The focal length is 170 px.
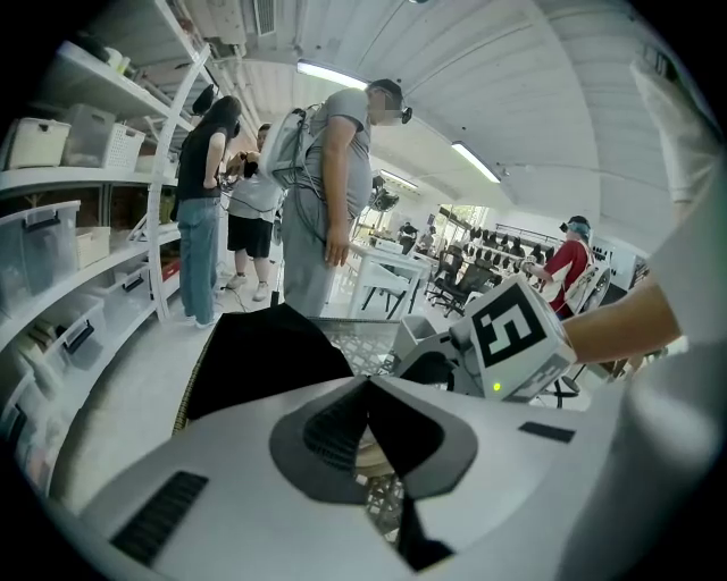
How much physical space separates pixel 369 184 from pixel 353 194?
0.298 feet

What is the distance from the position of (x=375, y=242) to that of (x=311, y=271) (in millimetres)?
786

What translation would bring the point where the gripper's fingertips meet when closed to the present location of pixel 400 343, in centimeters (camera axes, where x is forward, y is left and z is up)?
(27.3, -8.0, -6.8)

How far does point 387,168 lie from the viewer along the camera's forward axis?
12.222 ft

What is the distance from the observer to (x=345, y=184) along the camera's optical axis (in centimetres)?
56.3

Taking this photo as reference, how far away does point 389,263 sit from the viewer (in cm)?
120.1

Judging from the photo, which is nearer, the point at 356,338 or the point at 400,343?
the point at 400,343

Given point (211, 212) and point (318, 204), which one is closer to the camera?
point (318, 204)

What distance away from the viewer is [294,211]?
60.1 cm

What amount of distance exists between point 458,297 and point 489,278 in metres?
0.766

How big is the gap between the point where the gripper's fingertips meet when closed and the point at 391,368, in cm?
28.8

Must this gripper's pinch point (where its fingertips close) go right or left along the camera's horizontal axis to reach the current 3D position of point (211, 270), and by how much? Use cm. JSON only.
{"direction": "left", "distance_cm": 100.5}

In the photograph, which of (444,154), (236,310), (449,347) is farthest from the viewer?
(444,154)

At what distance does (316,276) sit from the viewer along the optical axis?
67.0cm

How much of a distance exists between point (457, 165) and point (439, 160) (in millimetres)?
383

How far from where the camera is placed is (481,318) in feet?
0.422

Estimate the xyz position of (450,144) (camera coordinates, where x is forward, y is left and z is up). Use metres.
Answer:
(1.913, -1.310, 2.194)

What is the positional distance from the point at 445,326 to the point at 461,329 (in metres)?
2.448

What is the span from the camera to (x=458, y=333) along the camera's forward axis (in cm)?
14.4

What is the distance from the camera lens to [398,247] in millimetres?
1414

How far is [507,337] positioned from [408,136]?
3.737m

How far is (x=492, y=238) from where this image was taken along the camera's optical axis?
3.045 meters

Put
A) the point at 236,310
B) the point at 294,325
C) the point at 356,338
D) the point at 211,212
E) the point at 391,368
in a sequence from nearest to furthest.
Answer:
the point at 294,325, the point at 391,368, the point at 356,338, the point at 211,212, the point at 236,310

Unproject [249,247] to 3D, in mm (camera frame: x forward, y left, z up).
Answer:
(1413, 1063, 410)

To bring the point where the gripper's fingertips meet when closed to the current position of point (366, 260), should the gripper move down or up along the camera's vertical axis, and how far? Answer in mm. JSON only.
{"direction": "up", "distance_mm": 262}

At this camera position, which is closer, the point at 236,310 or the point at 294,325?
the point at 294,325

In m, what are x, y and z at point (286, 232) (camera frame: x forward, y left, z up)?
(0.635, 0.304, 0.239)
